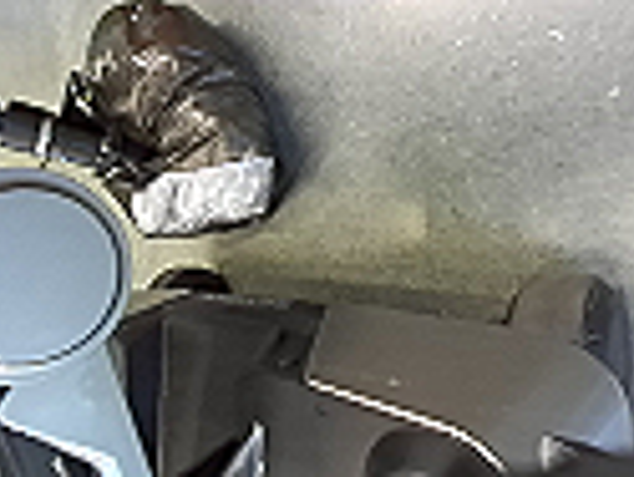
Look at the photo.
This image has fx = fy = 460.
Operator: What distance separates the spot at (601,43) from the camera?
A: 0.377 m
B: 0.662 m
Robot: A: 0.377 m
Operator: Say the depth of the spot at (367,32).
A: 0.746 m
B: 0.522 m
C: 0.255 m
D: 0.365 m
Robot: B: 0.522 m
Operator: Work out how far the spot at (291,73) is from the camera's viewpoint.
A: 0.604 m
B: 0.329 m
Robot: A: 0.604 m
